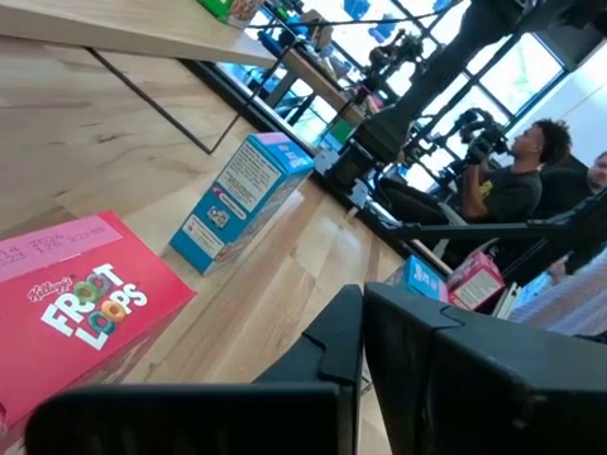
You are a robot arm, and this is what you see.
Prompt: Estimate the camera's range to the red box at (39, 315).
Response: 10.0 cm

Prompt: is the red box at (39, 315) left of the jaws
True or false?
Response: true

